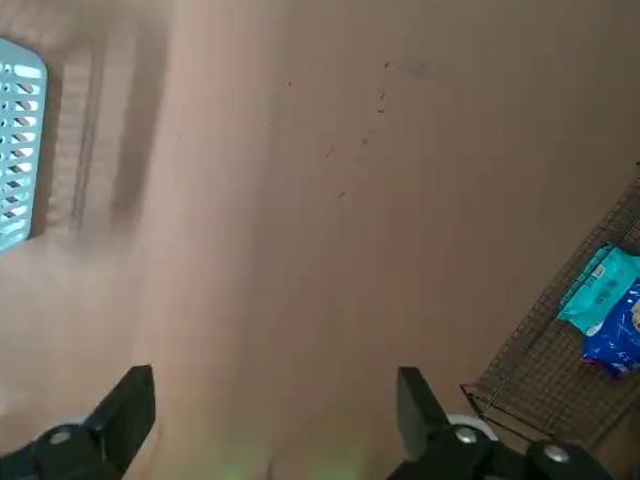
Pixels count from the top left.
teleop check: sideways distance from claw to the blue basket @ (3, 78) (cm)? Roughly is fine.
30 centimetres to the left
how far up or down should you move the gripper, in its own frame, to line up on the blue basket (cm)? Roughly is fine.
17 centimetres up
